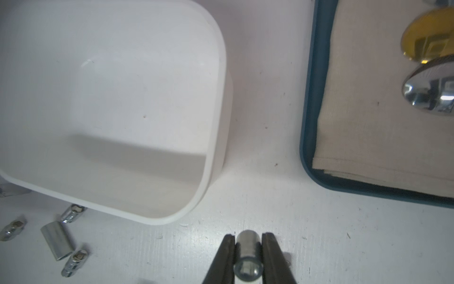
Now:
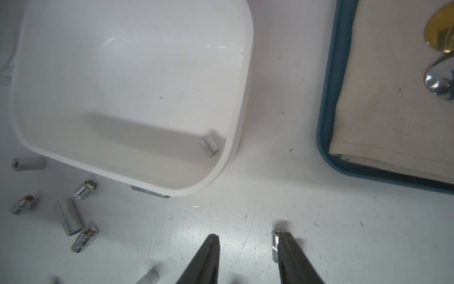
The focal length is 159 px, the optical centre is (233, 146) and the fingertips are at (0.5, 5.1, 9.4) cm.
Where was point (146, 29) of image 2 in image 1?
[124, 47]
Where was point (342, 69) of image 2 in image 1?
[322, 83]
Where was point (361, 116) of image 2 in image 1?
[342, 130]
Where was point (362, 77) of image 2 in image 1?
[341, 90]
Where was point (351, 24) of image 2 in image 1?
[329, 37]
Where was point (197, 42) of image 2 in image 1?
[175, 58]
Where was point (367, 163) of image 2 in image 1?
[349, 177]
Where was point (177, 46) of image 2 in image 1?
[156, 63]
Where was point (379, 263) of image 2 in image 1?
[367, 274]
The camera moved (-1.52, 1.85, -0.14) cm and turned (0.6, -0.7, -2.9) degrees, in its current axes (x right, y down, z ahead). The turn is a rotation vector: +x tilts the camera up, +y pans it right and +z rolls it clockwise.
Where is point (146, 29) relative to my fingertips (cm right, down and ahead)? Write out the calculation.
Match in image 1: (124, 47)
Lens distortion: small, but non-square pixels can throw off triangulation
Depth ≈ 19.2 cm
Right of the camera ≈ -10.6 cm
Down from the camera ≈ -13.2 cm
Offset = (right, down, depth) - fingertips = (-10.6, -13.2, 19.2) - (0.5, 5.1, 9.4) = (-11.1, -18.3, 9.8) cm
Between the fingers? no
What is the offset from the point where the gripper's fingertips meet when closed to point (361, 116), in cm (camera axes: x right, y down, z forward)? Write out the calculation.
Match in image 1: (342, 130)
Lens distortion: small
With the camera's turn undone = (342, 130) rotated by (-0.6, 0.7, 2.9) degrees = (345, 137)
Parallax in y = 137 - 116 = 21 px
Pixels from centre = 137 - 146 = -9 px
Depth = (focal length · move down - pixels from centre · move ahead) / parallax = (159 · 1.85 - (-9) · (-0.14)) / 21 = (294.15 - 1.26) / 21 = 292.89 / 21 = 13.9 cm
Right of the camera = (x - centre x) · depth / focal length = (361 - 233) · 13.9 / 159 = 11.2 cm
Down from the camera = (y - centre y) · depth / focal length = (116 - 146) · 13.9 / 159 = -2.6 cm
Offset = (right, down, depth) - fingertips = (11.2, -2.6, 13.9) - (0.5, 5.1, 9.4) = (10.7, -7.7, 4.5) cm
Between the fingers? no
